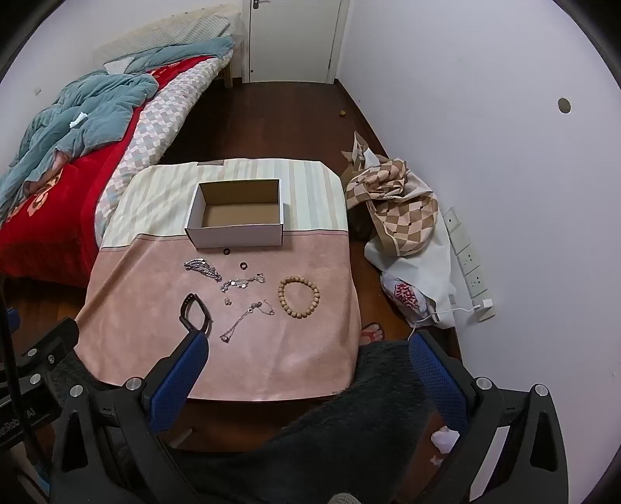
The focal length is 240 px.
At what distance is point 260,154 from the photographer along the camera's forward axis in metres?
1.266

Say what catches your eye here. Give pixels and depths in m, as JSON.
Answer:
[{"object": "worktop", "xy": [272, 349], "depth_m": 0.374}]

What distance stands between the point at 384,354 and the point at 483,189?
2.170 ft

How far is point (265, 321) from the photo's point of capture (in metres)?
0.396

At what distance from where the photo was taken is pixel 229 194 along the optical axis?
1.566ft

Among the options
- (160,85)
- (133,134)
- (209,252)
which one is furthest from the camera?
(160,85)

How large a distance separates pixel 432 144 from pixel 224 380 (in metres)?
1.098

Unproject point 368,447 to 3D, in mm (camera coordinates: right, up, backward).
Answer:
(75, -235, -232)

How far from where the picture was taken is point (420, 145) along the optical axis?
937 mm

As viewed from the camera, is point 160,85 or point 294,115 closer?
point 160,85

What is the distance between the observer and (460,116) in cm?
63.0

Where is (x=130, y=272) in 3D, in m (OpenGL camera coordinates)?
(-0.372, -0.019, -0.397)

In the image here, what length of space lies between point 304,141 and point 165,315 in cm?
133.8

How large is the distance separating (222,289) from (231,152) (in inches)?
44.87

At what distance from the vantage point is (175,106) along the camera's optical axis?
728 millimetres

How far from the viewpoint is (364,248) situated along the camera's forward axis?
95.8 cm

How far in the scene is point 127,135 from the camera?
0.558 meters

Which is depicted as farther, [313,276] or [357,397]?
[313,276]
